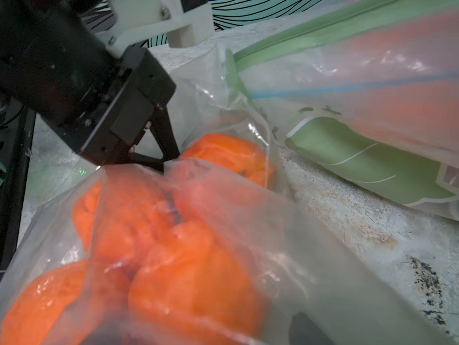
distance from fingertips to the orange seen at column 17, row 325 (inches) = 3.5
